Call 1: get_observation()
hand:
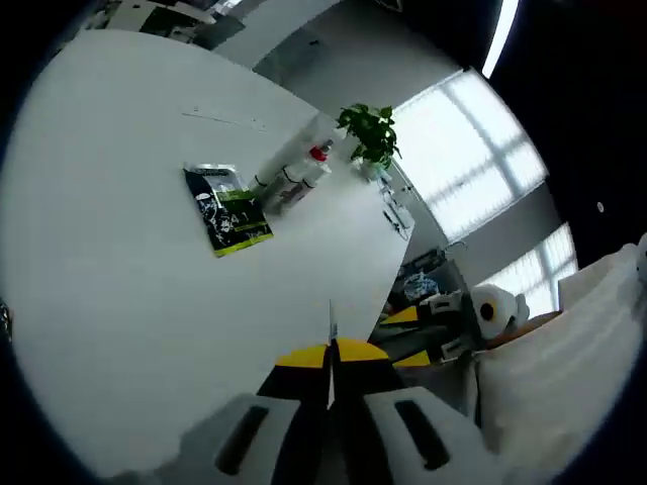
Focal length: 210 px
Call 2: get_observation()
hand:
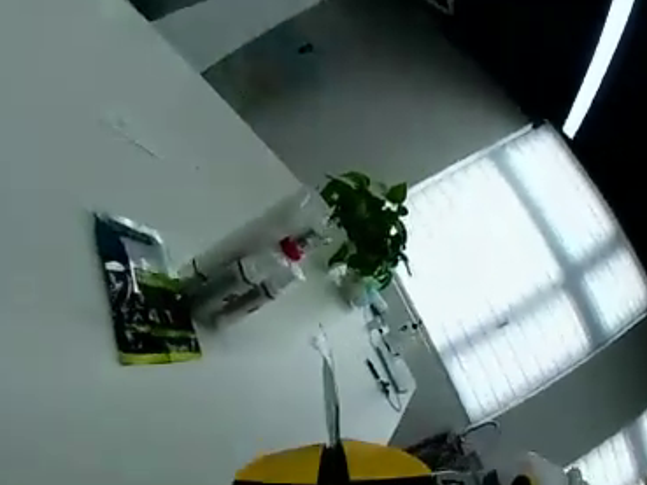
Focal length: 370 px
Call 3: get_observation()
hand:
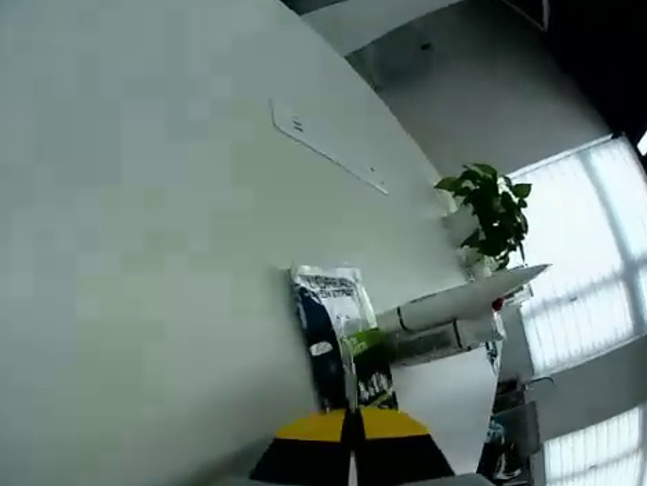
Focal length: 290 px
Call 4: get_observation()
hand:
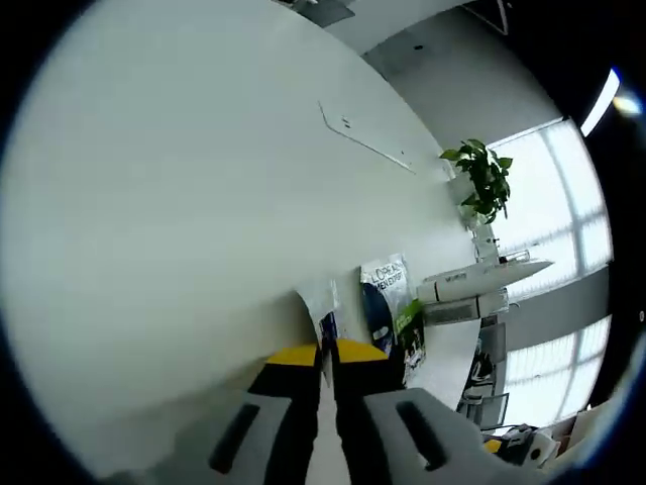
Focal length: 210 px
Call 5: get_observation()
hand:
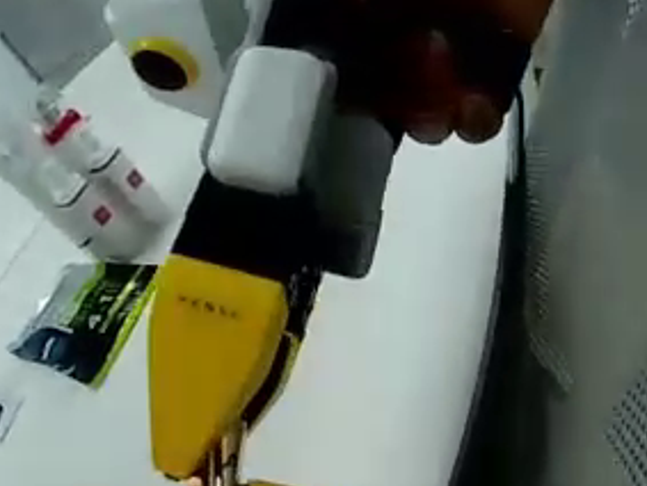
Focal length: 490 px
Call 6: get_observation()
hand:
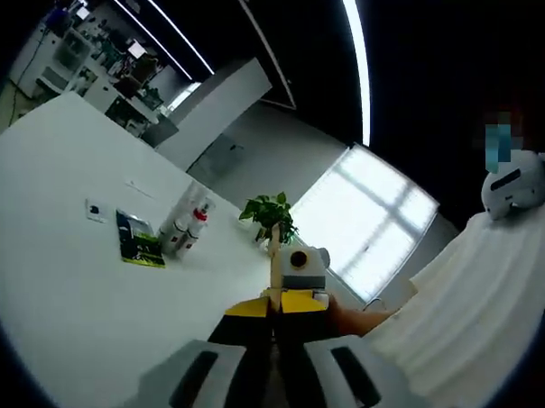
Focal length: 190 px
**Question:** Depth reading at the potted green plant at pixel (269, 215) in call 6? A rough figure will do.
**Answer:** Around 114 centimetres.

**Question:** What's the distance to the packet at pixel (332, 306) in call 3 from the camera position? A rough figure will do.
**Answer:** It's about 23 centimetres away.

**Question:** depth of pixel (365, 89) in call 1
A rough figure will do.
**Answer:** 213 centimetres or so.

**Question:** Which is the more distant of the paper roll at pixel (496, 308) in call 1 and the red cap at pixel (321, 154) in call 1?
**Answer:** The red cap, I'd say.

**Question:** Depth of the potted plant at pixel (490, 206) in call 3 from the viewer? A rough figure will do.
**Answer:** Roughly 88 centimetres.

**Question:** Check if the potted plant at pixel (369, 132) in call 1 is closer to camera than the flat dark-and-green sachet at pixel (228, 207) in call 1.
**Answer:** no

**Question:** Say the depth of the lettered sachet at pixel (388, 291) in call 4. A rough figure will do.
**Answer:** Around 20 centimetres.

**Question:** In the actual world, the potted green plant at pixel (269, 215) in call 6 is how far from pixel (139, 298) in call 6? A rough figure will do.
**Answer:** About 94 centimetres, straight-line.

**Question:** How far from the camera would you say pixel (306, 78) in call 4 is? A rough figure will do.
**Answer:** About 23 centimetres from the camera.

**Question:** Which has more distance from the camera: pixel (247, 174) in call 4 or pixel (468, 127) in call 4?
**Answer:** Pixel (468, 127) in call 4 is further.

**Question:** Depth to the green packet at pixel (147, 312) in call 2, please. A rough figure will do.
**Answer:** Roughly 31 centimetres from the viewpoint.

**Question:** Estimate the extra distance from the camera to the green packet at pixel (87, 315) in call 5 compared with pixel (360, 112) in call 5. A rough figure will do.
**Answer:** Around 25 centimetres, I think.

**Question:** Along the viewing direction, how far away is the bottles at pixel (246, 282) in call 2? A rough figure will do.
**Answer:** Somewhere near 37 centimetres.

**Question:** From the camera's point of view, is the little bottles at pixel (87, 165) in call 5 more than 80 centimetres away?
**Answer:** no

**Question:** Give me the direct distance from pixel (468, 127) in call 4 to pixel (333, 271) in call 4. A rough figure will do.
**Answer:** Around 263 centimetres.

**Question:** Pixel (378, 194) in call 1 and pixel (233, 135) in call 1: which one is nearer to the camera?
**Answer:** Pixel (233, 135) in call 1 is closer.

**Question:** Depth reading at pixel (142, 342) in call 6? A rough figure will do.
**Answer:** Around 17 centimetres.

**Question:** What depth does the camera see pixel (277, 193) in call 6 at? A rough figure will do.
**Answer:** 294 centimetres.

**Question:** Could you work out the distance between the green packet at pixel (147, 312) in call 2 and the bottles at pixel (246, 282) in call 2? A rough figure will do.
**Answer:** ~11 centimetres

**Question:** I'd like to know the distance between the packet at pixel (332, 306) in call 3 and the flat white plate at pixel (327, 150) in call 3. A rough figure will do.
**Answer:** Looks like 22 centimetres.

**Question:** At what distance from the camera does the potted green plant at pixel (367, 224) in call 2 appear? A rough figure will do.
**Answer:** I'd say 111 centimetres.

